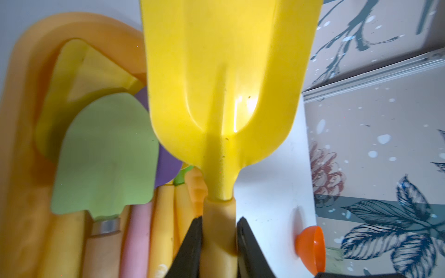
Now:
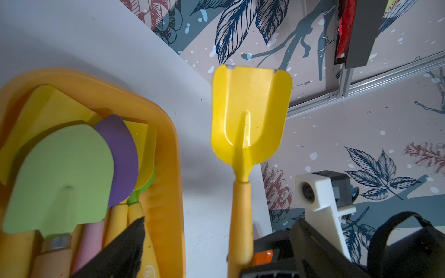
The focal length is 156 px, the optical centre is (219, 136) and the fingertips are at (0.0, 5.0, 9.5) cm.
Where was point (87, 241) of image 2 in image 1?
[135, 223]
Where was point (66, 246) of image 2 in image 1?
[115, 229]
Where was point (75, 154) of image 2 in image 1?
[118, 129]
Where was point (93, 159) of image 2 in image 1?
[136, 135]
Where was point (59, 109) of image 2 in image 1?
[97, 73]
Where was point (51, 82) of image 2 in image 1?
[82, 36]
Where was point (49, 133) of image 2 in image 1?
[88, 103]
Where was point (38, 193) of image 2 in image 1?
[84, 172]
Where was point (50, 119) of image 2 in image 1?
[88, 84]
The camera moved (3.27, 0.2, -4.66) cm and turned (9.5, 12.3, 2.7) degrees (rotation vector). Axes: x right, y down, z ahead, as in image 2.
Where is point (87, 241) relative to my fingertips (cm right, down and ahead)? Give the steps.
In image 1: (135, 223)
Lens distortion: small
Corrected for the turn = (135, 223) rotated by (-9.5, -12.3, -2.7) degrees = (76, 287)
Disparity in y = 287 - 241 = 46 px
Pixels from centre = 287 - 136 = 151 px
Depth = (focal length * move down - pixels from centre * move ahead) / disparity = (156 * 0.2 - 151 * (-4.66)) / 46 = (31.2 - (-703.66)) / 46 = 734.86 / 46 = 16.0 cm
Right of the camera ~ -13.7 cm
Down from the camera ~ 10.2 cm
From the fingertips = (right, down, depth) - fingertips = (-13.7, 10.2, 16.0) - (0.0, 5.0, 9.5) = (-13.7, 5.2, 6.5) cm
Is that point where the fingertips would close? no
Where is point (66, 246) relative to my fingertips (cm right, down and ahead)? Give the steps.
In image 1: (115, 229)
Lens distortion: small
Corrected for the turn = (115, 229) rotated by (-9.5, -12.3, -2.7) degrees = (42, 303)
Disparity in y = 303 - 246 = 57 px
Pixels from centre = 303 - 136 = 167 px
Depth = (focal length * move down - pixels from centre * move ahead) / disparity = (156 * 0.2 - 167 * (-4.66)) / 57 = (31.2 - (-778.22)) / 57 = 809.42 / 57 = 14.2 cm
Right of the camera ~ -14.0 cm
Down from the camera ~ 9.4 cm
From the fingertips = (right, down, depth) - fingertips = (-14.0, 9.4, 14.2) - (0.0, 5.0, 9.5) = (-14.0, 4.4, 4.7) cm
Is that point where the fingertips would close? no
